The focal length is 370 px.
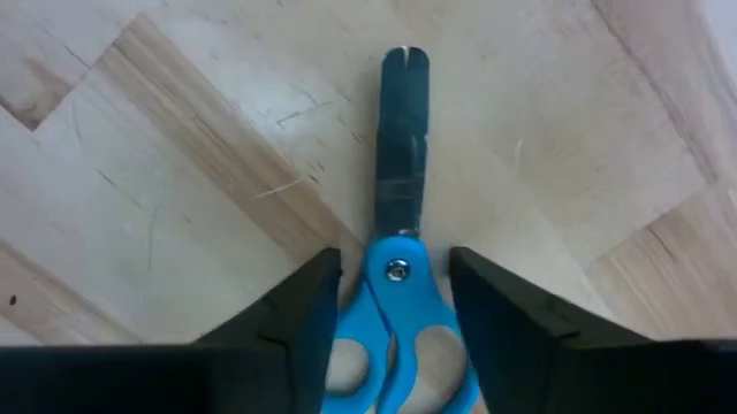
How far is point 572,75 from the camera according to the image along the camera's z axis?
8.3cm

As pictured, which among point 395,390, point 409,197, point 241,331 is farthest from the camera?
point 395,390

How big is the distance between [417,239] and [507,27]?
0.163 ft

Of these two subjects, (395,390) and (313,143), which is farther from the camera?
(395,390)

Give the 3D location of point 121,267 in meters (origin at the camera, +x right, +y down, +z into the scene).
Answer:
(-0.062, 0.016, 0.094)

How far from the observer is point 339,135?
85 millimetres

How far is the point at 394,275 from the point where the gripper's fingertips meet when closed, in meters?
0.02

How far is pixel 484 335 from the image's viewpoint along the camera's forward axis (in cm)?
8.3

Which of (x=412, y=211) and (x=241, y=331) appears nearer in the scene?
(x=241, y=331)

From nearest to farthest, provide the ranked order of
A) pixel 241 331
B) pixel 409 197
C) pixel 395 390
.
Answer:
pixel 241 331 < pixel 409 197 < pixel 395 390

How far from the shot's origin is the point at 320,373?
0.272 ft

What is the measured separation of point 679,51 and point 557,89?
0.03m

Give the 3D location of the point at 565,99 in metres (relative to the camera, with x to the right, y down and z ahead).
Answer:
(0.045, -0.024, 0.084)

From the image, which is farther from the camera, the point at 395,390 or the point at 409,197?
the point at 395,390

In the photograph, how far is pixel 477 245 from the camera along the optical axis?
9.7 centimetres

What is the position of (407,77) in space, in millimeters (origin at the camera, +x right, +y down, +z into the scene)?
(8, -26, 78)

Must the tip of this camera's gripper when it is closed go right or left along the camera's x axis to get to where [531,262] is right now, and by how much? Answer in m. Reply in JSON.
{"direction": "right", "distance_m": 0.033}

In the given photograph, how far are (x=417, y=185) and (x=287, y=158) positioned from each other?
0.03 m

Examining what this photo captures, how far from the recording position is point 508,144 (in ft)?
0.29

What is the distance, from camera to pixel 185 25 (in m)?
0.07

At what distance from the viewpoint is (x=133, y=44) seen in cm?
7.6

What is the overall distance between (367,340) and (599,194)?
7.0 centimetres

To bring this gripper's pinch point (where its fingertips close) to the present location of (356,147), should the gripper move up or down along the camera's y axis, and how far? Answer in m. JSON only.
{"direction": "up", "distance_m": 0.032}

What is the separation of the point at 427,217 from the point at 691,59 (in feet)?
0.22

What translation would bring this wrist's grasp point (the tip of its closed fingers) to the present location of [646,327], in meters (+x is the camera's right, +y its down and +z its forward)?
(0.072, 0.018, 0.001)

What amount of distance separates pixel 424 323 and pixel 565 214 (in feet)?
0.15

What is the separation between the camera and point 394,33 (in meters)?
0.08
